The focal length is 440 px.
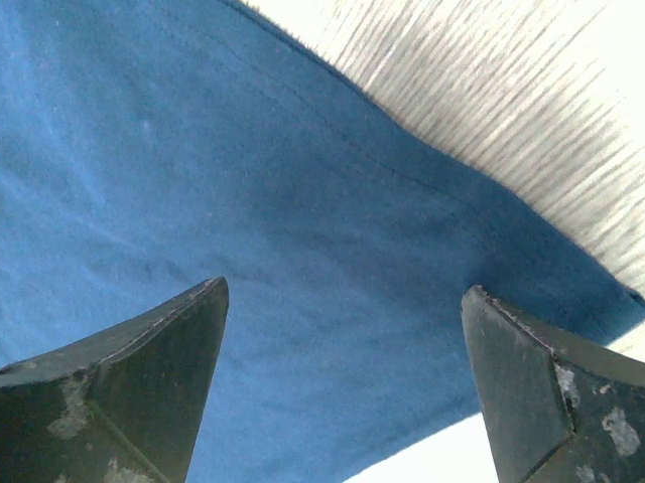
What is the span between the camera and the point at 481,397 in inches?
4.93

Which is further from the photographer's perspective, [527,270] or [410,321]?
[410,321]

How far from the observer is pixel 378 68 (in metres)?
0.14

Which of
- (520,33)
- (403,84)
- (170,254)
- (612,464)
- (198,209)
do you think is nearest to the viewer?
(612,464)

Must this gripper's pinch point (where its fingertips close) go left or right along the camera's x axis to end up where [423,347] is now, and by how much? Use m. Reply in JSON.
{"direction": "right", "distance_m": 0.033}

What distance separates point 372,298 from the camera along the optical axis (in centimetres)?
17.2

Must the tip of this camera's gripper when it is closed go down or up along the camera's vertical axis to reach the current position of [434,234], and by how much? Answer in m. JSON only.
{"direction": "up", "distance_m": 0.020}

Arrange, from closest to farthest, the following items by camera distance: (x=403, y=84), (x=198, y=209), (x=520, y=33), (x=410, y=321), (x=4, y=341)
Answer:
(x=520, y=33) → (x=403, y=84) → (x=410, y=321) → (x=198, y=209) → (x=4, y=341)

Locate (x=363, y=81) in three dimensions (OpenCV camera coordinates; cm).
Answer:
(1.3, -5.2, 13.9)

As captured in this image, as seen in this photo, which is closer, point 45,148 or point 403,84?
point 403,84

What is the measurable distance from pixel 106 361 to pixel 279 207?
0.338 ft

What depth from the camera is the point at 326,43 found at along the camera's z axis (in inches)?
5.50

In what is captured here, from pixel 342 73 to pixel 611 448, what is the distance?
122 millimetres

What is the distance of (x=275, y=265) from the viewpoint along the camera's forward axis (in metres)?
0.19

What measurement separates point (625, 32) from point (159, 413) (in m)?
0.14

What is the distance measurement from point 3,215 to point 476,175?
28.9 cm

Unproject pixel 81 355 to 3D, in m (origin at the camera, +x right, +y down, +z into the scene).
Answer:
(-0.046, 0.022, 0.085)

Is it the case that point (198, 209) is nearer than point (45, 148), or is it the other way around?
point (198, 209)

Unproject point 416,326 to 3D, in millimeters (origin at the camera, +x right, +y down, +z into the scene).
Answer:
(37, 33, 167)

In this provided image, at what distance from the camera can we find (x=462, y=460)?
18.7cm

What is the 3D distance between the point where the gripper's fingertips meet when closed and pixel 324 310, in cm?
4.1

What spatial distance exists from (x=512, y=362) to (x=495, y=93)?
0.07 m

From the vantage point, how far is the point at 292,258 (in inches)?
7.21

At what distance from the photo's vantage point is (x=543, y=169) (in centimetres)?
12.3

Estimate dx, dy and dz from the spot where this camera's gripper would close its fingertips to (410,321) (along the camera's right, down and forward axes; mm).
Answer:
(27, 14, 19)

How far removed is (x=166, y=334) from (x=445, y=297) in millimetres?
96

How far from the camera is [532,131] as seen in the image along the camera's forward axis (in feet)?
0.40
